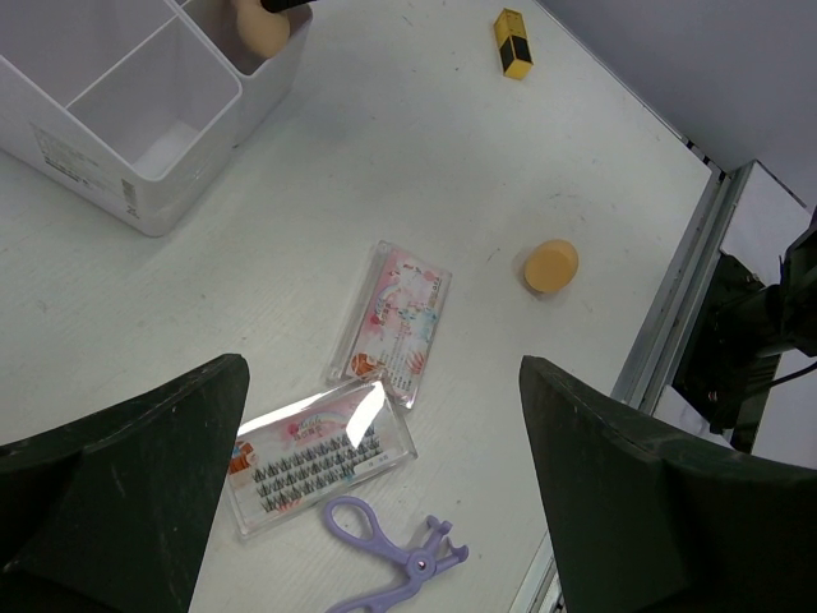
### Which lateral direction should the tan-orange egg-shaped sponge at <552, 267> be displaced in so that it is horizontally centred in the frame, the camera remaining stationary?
left

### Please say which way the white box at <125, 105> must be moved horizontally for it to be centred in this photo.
right

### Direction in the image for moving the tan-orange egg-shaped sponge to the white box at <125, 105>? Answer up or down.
up

